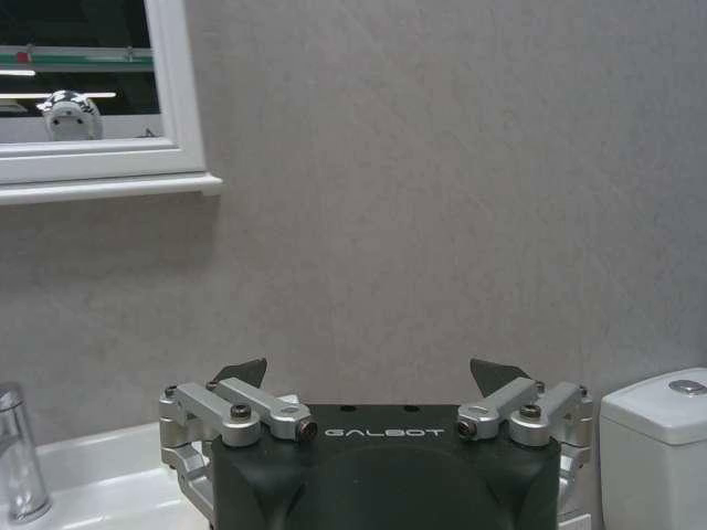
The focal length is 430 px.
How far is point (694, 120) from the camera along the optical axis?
1015 mm

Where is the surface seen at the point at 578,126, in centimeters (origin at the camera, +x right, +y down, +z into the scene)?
(49.7, -30.6, 92.1)

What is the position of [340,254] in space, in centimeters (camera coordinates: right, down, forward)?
(-1.2, -2.6, 79.2)

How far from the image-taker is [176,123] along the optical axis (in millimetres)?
591

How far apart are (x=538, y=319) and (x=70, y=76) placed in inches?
36.95

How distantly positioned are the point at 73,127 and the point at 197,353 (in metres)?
0.39

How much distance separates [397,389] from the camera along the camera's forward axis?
84.5 centimetres

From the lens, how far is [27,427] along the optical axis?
59.8 cm

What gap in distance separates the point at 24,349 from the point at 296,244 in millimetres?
452

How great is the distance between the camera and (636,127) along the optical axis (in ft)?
3.17

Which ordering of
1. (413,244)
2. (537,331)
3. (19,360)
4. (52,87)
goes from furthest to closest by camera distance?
(537,331), (413,244), (19,360), (52,87)

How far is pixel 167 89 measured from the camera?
1.923 ft

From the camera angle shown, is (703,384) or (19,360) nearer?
(19,360)

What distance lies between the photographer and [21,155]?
1.779ft

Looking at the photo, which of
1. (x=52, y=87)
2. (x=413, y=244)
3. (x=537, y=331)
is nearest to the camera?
(x=52, y=87)

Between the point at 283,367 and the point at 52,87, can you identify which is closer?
the point at 52,87

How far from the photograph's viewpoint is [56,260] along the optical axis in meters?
0.66

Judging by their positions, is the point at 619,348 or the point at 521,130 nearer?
the point at 521,130

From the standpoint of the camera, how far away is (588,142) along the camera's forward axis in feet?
3.06

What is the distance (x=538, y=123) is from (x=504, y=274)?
32.3 cm

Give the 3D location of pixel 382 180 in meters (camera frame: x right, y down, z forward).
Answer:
(0.065, -0.164, 0.804)

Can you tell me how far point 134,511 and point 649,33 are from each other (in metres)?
1.36

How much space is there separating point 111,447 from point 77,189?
16.11 inches
